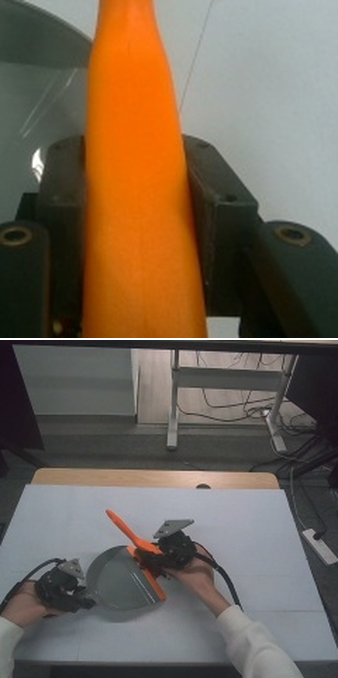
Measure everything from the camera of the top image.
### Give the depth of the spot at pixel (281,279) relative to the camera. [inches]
2.6 in.

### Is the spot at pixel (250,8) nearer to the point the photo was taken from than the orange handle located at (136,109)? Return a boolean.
False

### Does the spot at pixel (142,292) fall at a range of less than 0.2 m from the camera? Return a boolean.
True

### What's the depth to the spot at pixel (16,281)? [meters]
0.058 m.

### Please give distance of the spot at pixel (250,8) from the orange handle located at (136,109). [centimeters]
14.8 cm.

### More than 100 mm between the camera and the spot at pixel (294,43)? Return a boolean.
True

